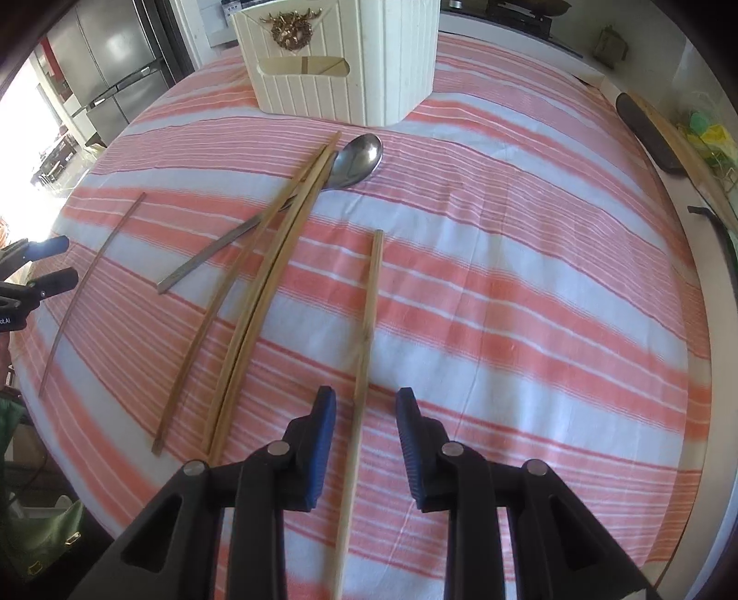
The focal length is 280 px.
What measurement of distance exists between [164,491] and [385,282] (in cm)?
13.4

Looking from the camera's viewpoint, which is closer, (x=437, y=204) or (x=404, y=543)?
(x=404, y=543)

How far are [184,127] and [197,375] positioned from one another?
306 millimetres

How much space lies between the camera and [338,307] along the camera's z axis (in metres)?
0.14

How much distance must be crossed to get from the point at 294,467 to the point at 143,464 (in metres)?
0.13

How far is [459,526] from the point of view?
4.9 centimetres

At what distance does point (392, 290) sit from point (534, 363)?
0.281 ft

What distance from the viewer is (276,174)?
182 mm

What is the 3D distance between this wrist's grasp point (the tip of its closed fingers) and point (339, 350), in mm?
26

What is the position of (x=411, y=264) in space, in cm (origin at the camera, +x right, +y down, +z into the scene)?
(2.6, -3.0, 15.1)

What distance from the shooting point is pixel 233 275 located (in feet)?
0.50

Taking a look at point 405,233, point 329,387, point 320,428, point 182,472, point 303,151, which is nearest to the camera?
point 182,472

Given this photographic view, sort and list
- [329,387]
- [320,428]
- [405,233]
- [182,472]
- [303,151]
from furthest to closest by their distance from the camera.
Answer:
1. [303,151]
2. [405,233]
3. [329,387]
4. [320,428]
5. [182,472]

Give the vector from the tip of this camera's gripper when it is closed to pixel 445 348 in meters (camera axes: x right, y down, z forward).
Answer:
(0.039, -0.022, 0.006)

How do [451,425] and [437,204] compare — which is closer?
[451,425]

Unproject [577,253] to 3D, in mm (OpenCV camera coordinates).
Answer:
(146, -45, 150)

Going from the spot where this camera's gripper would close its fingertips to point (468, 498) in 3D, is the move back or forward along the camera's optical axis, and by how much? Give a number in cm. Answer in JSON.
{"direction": "back", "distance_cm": 7.2}

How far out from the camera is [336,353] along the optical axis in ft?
0.45

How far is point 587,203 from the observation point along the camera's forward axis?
0.17 meters

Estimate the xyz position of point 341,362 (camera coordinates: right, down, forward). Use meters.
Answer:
(-0.011, 0.020, 0.135)

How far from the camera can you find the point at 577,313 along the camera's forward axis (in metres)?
0.14

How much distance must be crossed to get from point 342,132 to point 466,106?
0.13 metres

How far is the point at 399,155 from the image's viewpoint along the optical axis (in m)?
0.18

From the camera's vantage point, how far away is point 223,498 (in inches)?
2.51

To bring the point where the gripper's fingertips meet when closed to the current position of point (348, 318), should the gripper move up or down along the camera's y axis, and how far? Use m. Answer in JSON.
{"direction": "up", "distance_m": 0.037}

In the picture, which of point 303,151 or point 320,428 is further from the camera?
point 303,151

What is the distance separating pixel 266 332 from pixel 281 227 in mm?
63
